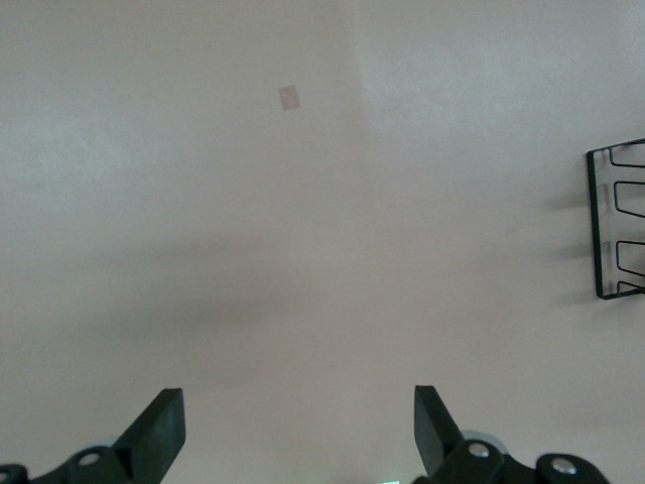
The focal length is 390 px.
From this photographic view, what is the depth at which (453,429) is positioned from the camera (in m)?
0.116

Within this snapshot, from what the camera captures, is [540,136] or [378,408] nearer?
[540,136]

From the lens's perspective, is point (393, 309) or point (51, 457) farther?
point (51, 457)

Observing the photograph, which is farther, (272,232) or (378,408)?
(378,408)

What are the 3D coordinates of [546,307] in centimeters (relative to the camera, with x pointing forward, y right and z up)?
(59.6, 34.0, -9.3)

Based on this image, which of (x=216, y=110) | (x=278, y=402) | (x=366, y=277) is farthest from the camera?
(x=278, y=402)

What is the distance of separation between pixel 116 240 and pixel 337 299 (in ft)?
1.109

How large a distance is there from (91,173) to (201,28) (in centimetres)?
25.3

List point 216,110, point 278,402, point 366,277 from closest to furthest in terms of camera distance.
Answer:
point 216,110
point 366,277
point 278,402

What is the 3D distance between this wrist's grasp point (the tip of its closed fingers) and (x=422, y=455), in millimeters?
53

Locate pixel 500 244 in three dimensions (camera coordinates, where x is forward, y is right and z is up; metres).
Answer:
(0.575, 0.258, 0.003)

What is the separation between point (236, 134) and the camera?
1.775ft

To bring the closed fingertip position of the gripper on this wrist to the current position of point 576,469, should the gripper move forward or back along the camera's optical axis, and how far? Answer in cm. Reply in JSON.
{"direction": "back", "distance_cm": 7.2}

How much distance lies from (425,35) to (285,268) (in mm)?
373

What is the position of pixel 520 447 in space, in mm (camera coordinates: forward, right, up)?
(646, 325, -335)

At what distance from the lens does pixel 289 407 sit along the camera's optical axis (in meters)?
0.630

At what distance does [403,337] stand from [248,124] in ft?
1.277

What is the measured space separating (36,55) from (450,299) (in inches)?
26.43

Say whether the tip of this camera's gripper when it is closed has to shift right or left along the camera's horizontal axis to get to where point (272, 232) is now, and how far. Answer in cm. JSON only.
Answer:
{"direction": "left", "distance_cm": 6.7}

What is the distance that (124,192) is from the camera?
0.557 m

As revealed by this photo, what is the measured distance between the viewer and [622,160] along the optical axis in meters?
0.550

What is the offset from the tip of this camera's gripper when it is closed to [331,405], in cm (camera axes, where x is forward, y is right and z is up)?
(46.5, 1.9, -19.5)

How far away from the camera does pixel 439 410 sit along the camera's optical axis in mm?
127

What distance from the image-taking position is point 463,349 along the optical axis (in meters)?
0.610

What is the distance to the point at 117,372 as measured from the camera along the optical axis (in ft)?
2.019

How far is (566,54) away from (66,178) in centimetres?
71.5

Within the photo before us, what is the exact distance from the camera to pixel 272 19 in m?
0.511
